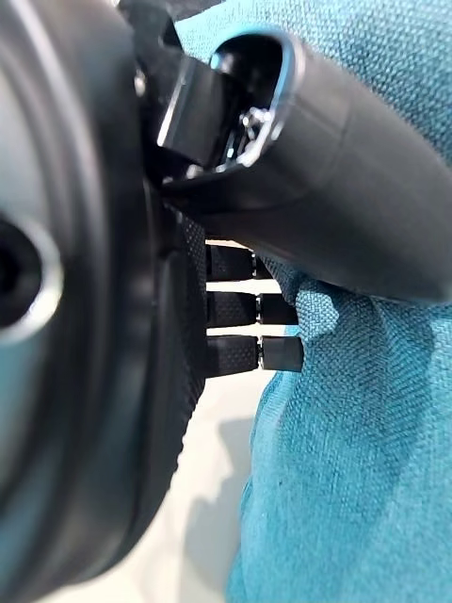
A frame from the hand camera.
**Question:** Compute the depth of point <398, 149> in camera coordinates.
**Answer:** 67 mm

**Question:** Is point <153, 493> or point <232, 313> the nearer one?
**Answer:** point <153, 493>

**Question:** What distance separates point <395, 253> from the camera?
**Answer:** 79 mm

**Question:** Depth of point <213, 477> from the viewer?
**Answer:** 284 mm

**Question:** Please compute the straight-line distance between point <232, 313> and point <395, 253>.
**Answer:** 74 mm

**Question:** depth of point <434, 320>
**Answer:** 85 mm

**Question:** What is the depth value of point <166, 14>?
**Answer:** 67 mm

